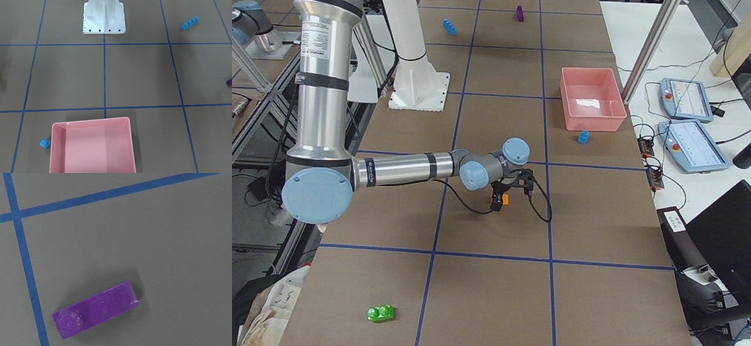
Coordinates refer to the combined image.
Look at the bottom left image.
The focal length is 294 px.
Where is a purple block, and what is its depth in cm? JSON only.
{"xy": [95, 308], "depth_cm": 31.1}
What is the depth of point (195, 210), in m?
0.348
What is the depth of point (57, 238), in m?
0.348
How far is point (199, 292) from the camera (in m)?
0.346
